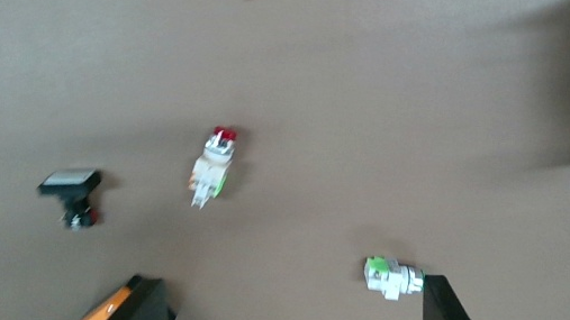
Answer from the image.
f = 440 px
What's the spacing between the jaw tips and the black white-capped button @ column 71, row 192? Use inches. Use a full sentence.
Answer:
The straight-line distance between the gripper tips and the black white-capped button @ column 71, row 192 is 14.7 in.
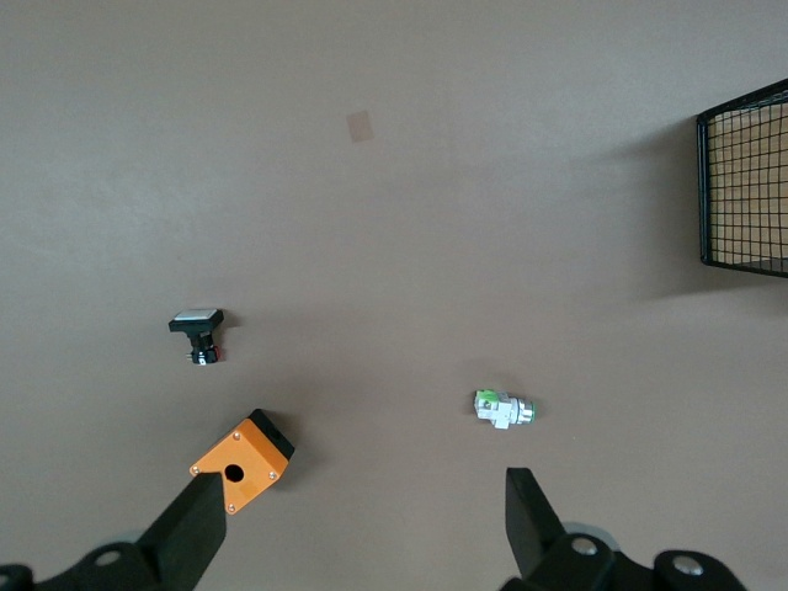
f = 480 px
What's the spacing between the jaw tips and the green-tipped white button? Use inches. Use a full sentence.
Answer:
The straight-line distance between the gripper tips and the green-tipped white button is 15.0 in.
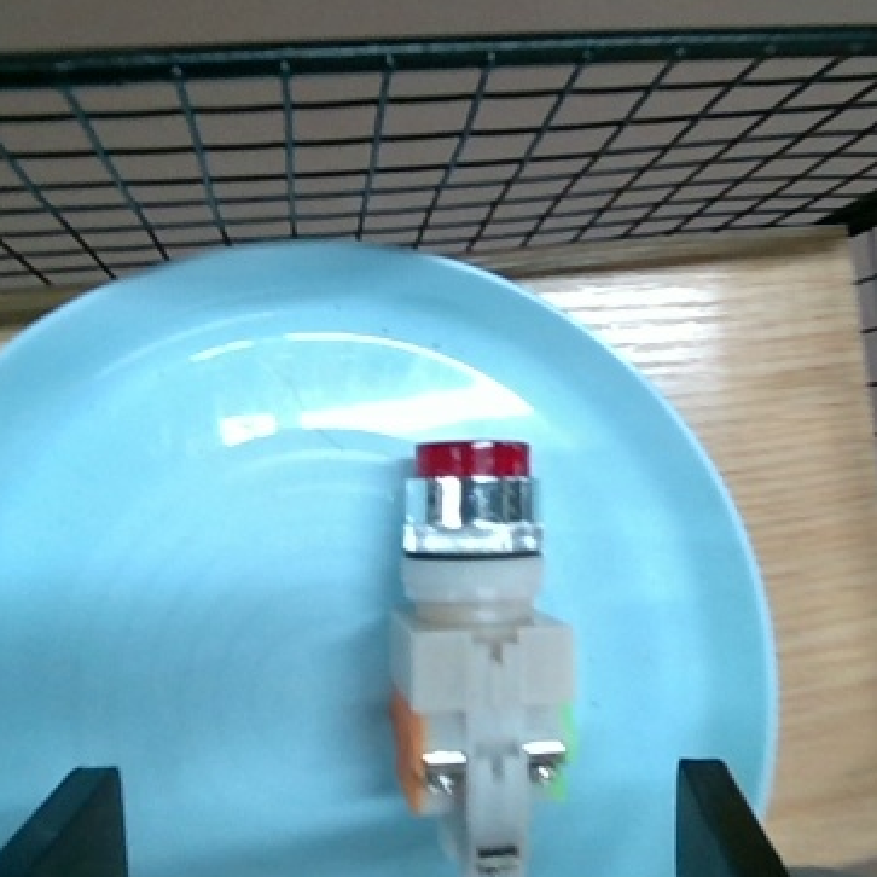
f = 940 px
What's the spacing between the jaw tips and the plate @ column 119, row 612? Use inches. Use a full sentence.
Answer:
The straight-line distance between the gripper tips and the plate is 3.3 in.
